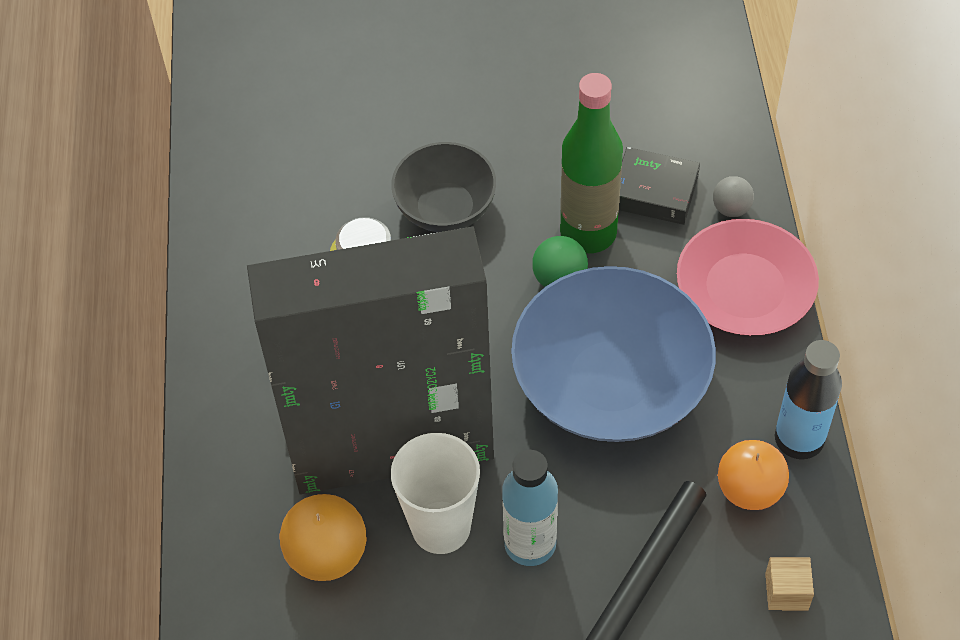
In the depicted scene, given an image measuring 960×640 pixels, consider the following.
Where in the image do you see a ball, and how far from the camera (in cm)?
(733,196), 171.7 cm

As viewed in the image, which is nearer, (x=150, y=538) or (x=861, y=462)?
(x=150, y=538)

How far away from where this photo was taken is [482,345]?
4.675ft

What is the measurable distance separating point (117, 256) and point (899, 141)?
40.24 inches

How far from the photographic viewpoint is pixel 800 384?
4.922 ft

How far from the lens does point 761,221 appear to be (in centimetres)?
172.0

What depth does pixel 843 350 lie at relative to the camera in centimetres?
255.7

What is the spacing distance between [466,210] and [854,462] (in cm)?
102.4

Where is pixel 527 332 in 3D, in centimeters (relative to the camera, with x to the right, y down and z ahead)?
(4.7, 1.2, 163.6)

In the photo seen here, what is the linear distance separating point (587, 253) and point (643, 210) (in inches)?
3.04

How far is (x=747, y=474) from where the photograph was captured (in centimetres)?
152.1

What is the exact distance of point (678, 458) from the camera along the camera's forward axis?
1596 millimetres

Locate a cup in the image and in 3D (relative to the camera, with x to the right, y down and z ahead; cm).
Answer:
[437, 485], at (-4.0, 15.5, 155.2)

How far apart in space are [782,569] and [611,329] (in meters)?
0.313

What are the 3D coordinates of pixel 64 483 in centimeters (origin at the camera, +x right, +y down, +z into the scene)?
(-43.3, 17.0, 172.8)

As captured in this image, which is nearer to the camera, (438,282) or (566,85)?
(438,282)

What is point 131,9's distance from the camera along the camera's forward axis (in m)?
2.389

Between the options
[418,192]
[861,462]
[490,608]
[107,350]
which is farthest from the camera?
[861,462]

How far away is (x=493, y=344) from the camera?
1672mm
